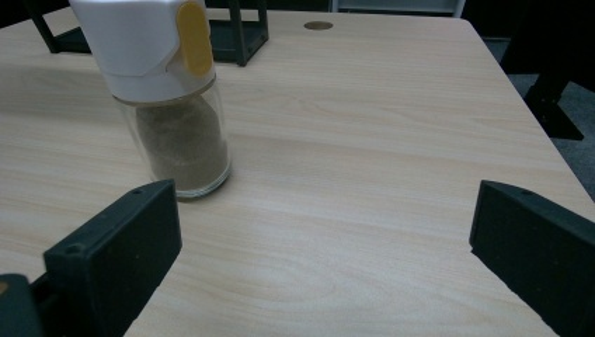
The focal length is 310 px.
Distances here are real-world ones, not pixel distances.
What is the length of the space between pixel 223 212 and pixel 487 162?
0.19m

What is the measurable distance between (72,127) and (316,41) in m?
0.30

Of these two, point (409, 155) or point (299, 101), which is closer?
point (409, 155)

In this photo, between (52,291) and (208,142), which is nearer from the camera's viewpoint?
(52,291)

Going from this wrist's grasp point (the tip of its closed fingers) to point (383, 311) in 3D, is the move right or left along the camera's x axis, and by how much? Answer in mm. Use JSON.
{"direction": "right", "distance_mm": 31}

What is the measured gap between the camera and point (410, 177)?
0.679 feet

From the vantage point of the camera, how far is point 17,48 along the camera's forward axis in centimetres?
41.3

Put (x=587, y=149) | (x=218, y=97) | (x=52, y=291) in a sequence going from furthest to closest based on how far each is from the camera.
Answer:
(x=587, y=149)
(x=218, y=97)
(x=52, y=291)

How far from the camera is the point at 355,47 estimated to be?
1.300 ft

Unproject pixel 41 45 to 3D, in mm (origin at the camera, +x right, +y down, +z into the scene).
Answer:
(-354, -172, 420)

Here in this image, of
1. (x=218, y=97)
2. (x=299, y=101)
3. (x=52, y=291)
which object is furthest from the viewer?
(x=299, y=101)

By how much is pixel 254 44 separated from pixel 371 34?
0.17 metres

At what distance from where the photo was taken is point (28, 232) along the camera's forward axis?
0.18 m

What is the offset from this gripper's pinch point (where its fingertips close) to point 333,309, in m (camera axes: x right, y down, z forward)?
(0.008, 0.057, 0.028)

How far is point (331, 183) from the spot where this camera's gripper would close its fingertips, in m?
0.09

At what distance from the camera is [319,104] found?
0.931 feet

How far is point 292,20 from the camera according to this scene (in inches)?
19.42

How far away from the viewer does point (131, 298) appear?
65 millimetres

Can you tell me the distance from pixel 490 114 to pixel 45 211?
344 mm

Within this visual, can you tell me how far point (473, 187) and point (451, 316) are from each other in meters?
0.10

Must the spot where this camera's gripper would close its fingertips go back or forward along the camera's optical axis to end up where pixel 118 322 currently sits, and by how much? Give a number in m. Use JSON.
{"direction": "back", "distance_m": 0.052}

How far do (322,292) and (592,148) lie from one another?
59.24 inches

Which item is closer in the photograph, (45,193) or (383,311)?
(383,311)

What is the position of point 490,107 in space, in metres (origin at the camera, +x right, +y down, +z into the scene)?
(0.177, -0.056, 0.275)

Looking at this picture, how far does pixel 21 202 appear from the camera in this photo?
19.5 cm

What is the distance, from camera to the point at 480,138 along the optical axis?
0.787 ft

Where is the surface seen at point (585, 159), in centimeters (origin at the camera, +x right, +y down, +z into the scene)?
(105.7, -3.7, 110.4)
